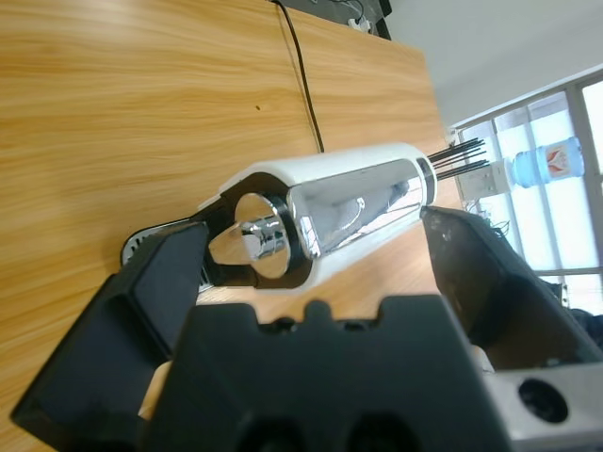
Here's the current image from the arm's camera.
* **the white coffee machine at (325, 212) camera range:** 18.8 cm
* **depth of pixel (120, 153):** 30.1 cm
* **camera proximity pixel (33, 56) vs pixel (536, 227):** Pixel (33, 56)
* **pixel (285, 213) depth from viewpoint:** 18.6 cm
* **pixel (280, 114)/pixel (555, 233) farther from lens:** Pixel (555, 233)
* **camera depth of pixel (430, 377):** 4.5 cm
